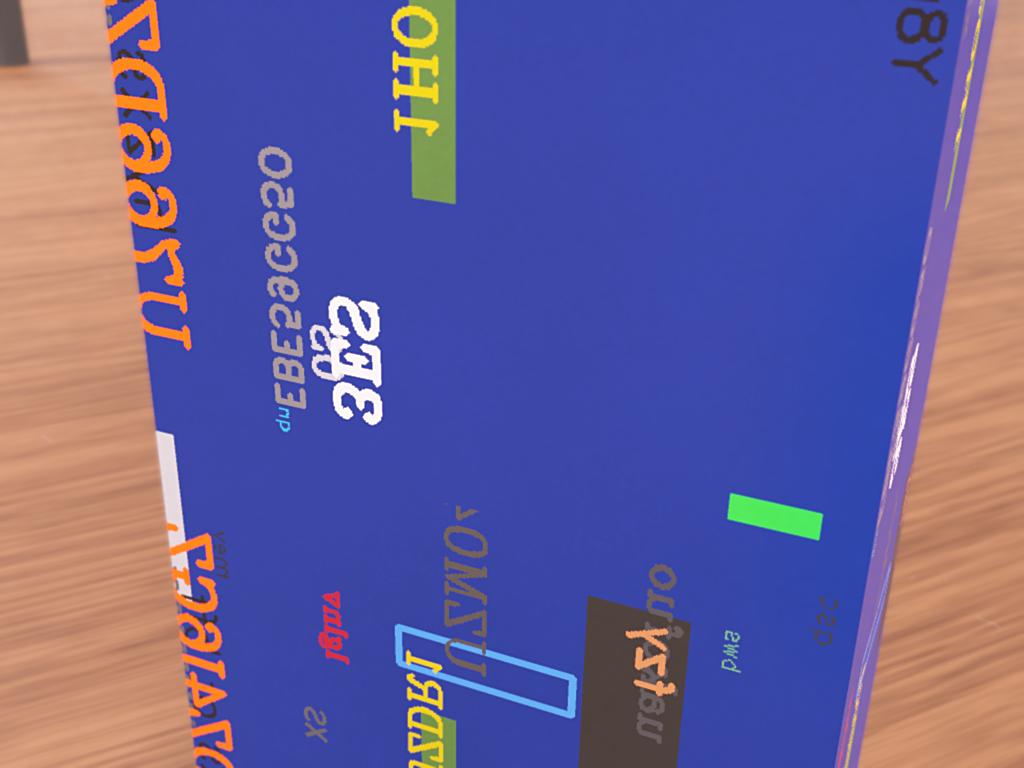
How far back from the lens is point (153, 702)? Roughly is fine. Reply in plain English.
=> The depth of point (153, 702) is 263 millimetres.
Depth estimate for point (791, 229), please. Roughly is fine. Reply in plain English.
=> From where the picture was taken, point (791, 229) is about 119 millimetres away.
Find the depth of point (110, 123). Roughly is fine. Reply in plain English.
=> Point (110, 123) sits 715 millimetres from the camera.
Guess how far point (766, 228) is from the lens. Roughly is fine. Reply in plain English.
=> The distance between the lens and point (766, 228) is 120 millimetres.
